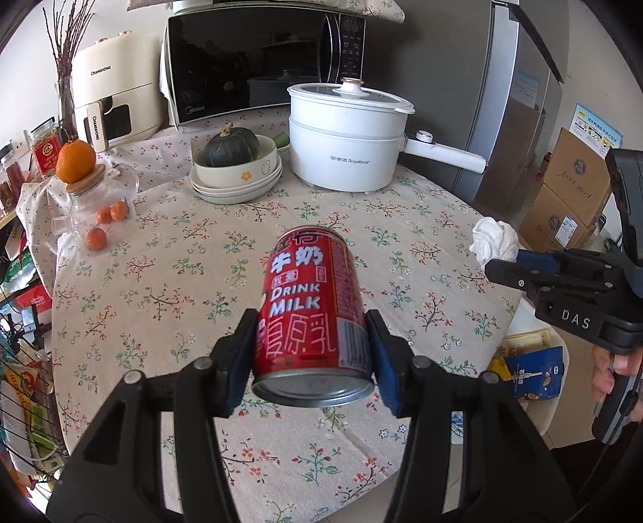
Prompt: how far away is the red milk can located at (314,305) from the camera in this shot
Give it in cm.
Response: Roughly 9.4 centimeters.

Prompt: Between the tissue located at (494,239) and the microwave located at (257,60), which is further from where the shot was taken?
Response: The microwave.

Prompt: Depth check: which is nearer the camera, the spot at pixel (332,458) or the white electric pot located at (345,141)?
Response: The spot at pixel (332,458).

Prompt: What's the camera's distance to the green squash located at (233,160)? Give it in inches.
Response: Roughly 14.5 inches.

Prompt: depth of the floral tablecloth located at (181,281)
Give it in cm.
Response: Roughly 29.1 centimeters.

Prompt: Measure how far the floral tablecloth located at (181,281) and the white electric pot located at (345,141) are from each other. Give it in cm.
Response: Roughly 32.0 centimeters.

